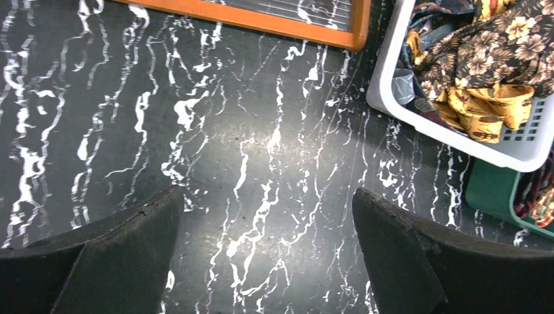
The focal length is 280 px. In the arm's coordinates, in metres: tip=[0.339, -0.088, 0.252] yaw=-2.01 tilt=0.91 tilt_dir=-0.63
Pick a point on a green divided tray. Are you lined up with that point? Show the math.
Green divided tray: pixel (491, 189)
Where the gripper would land if lowered vertically: (227, 175)
Offset right in the image: about 0.387 m
Offset up in the image: about -0.024 m
Image right, in the arm's axes = (cos(yaw), sin(yaw)) = (cos(-2.01), sin(-2.01)) = (-0.425, -0.905)
Image up, in the arm's axes = (-sin(yaw), cos(yaw)) = (0.905, -0.425)
Move = offset right * image right + offset up * image up = 0.387 * (-0.425, -0.905) + (-0.024) * (0.905, -0.425) = (-0.186, -0.340) m
Target = tip + move = (0.339, -0.088) + (-0.186, -0.340) = (0.153, -0.428) m
Length of the move = sqrt((-0.186)^2 + (-0.340)^2) = 0.388 m
Lined up (within 0.02 m)? 0.388 >= 0.02, so no
